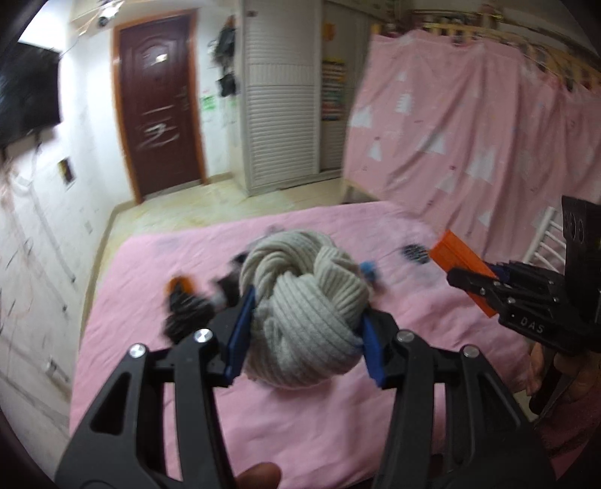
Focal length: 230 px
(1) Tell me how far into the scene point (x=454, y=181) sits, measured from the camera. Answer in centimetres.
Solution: 112.0 centimetres
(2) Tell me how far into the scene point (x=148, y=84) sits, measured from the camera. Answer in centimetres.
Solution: 150.9 centimetres
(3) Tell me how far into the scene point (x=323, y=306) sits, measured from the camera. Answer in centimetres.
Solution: 9.3 centimetres
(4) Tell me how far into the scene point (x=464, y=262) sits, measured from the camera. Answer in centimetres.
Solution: 16.8 centimetres
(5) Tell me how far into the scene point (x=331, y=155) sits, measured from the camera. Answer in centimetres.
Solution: 241.3 centimetres
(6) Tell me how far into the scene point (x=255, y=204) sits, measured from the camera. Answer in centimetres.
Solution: 201.8 centimetres
